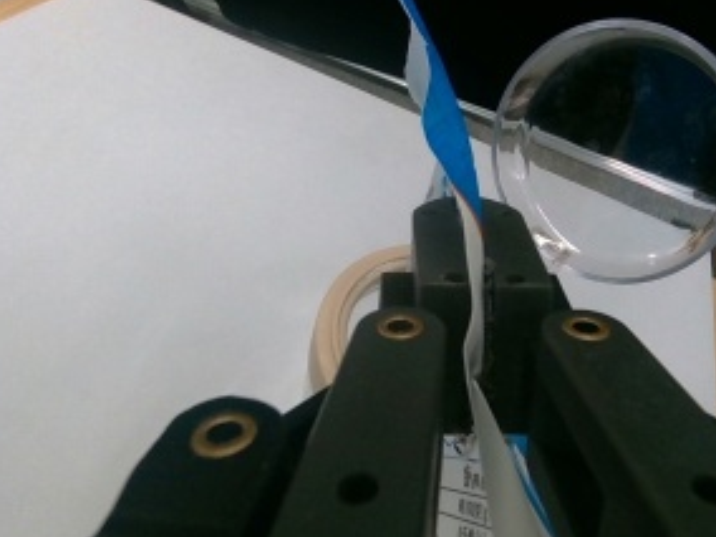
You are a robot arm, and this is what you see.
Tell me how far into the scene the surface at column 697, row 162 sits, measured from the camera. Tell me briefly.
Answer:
152 mm.
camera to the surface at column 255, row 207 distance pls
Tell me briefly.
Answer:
323 mm or so.
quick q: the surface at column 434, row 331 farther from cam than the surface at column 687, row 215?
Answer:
nope
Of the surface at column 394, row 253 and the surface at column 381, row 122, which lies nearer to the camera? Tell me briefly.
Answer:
The surface at column 394, row 253, by the look of it.
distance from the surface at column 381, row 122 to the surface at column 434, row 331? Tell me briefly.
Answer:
Close to 337 mm.
